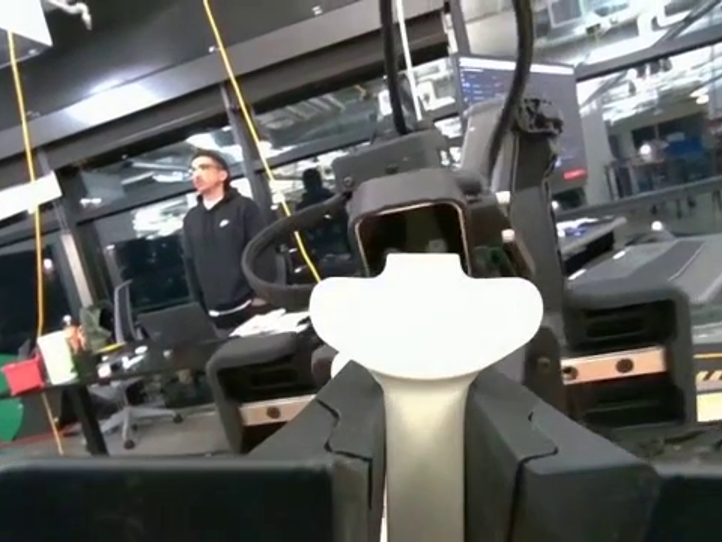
The z-distance from the camera to pixel (245,71) is 10.2 ft.
Looking through the camera, pixel (62,83) is about 11.2 ft away.
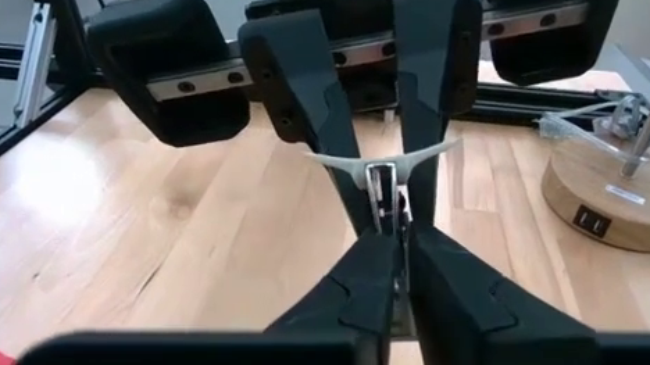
The z-distance from the camera to pixel (631,10) is 1.0 ft.
Looking through the camera, pixel (350,71) is about 0.6 ft away.
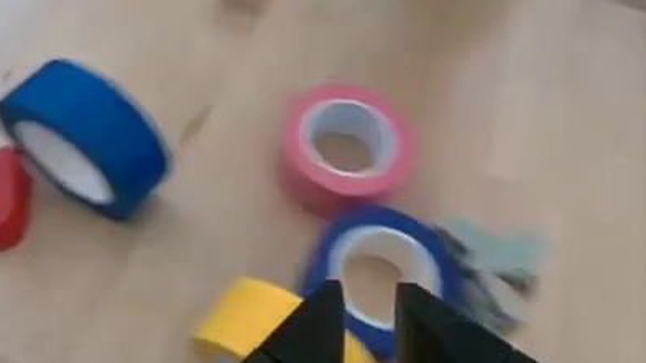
The z-distance from the camera to pixel (27,332) is 0.6 ft.
Looking through the camera, pixel (244,74) is about 0.9 ft away.
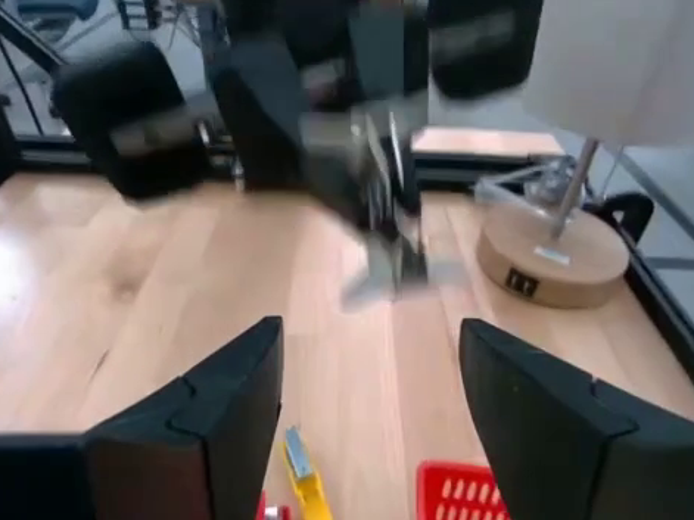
The z-distance from the camera to pixel (71,404) is 1.1 ft.
Looking through the camera, pixel (489,215) is about 1.7 ft away.
